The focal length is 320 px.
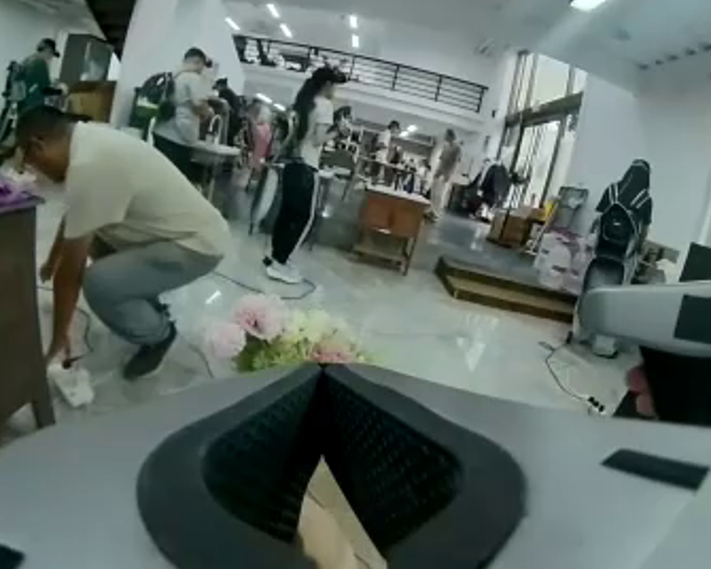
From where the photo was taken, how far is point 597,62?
253.2 cm

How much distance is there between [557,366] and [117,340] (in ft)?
8.38

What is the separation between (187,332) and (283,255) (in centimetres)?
106.2

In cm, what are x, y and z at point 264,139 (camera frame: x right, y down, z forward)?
(-100.2, -158.4, 317.2)

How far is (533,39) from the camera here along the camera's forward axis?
2.49 meters

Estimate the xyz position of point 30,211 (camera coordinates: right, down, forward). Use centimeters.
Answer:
(-67.5, -11.3, 46.6)

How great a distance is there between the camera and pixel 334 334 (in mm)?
444

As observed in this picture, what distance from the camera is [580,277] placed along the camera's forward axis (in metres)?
3.19

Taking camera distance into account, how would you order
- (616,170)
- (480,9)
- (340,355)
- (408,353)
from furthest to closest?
(616,170)
(480,9)
(408,353)
(340,355)

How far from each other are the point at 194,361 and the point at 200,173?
2328 mm

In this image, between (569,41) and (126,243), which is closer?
(126,243)

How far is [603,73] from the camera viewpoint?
8.518 ft

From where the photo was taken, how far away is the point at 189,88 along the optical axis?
80.17 inches

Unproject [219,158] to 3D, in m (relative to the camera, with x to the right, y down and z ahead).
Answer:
(-1.337, -1.209, 2.791)

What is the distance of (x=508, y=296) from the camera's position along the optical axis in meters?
2.94

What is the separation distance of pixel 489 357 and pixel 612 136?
131.77 inches

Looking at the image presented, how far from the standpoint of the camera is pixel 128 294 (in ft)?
2.80

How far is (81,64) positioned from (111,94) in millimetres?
822

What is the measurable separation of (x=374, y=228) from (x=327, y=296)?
1.04m

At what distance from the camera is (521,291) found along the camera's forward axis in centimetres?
307.5

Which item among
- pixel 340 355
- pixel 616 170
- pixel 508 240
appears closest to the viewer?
pixel 340 355

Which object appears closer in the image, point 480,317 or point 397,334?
point 397,334

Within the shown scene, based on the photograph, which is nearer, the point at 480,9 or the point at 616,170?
the point at 480,9
